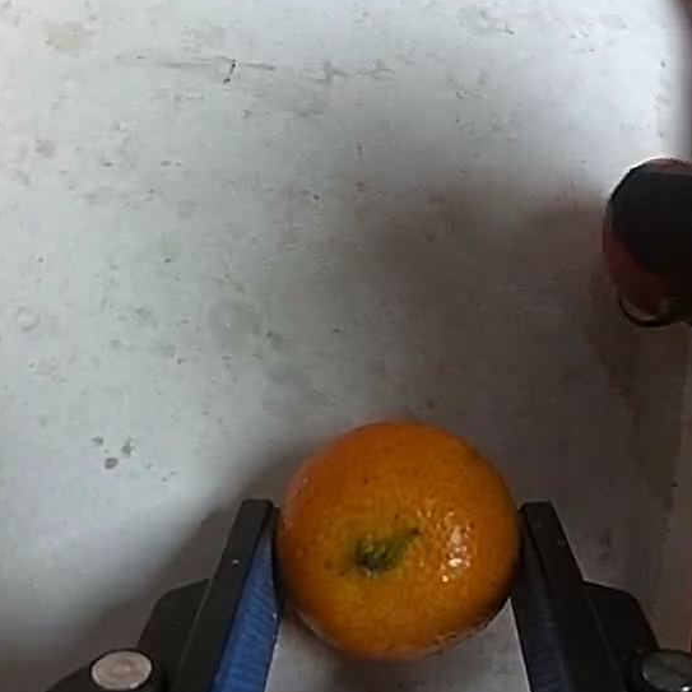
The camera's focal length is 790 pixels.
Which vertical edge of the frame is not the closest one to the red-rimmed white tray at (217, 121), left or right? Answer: Right
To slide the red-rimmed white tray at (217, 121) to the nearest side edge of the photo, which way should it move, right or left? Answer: Left
